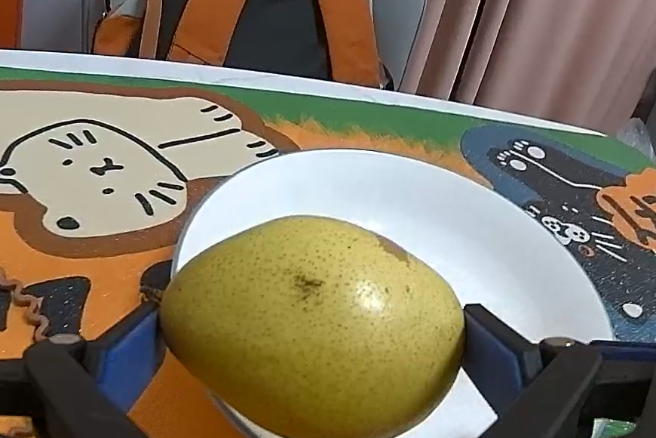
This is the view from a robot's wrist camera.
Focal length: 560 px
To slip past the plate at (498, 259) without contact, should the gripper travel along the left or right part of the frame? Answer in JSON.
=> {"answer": "left"}
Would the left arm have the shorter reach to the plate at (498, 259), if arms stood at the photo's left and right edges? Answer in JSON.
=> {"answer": "no"}
